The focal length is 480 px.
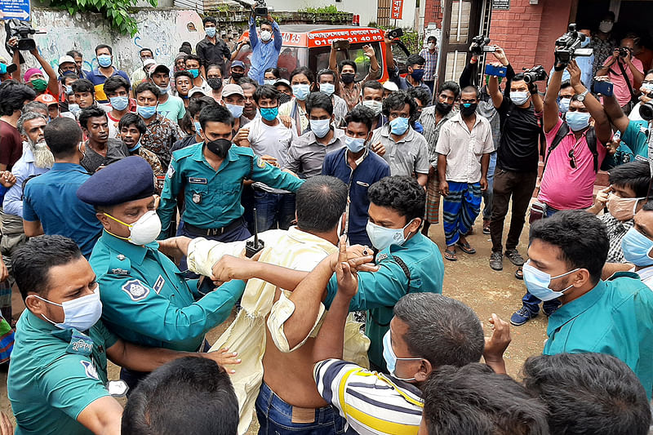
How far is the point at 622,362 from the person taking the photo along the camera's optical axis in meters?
1.47

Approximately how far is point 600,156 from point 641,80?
155 inches

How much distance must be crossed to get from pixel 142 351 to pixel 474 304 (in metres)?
3.66

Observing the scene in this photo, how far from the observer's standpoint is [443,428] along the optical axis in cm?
119

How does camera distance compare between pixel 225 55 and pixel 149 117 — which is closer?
pixel 149 117

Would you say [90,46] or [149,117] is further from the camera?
[90,46]

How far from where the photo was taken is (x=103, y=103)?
283 inches

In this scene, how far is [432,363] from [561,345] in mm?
735

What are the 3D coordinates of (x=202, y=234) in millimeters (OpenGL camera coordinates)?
(-1043, -144, -3984)

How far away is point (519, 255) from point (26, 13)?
28.6 feet

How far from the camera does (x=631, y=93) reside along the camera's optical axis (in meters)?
7.57

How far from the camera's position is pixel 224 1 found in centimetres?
1659

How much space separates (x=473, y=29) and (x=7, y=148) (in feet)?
27.2

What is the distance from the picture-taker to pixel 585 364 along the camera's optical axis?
4.67 ft

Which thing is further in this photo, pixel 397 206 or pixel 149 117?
pixel 149 117

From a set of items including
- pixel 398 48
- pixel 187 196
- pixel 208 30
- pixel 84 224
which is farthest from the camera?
pixel 398 48

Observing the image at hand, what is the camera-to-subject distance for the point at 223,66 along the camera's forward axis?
1035 cm

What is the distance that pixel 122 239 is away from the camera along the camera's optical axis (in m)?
2.27

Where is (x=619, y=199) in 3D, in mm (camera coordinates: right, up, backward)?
(2028, 124, -3295)

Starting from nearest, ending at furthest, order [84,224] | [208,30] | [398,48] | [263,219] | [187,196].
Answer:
[84,224] < [187,196] < [263,219] < [208,30] < [398,48]

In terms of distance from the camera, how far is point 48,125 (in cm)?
332

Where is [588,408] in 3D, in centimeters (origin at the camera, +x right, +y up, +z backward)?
(72, -53, -131)

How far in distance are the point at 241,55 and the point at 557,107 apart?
7.55 meters
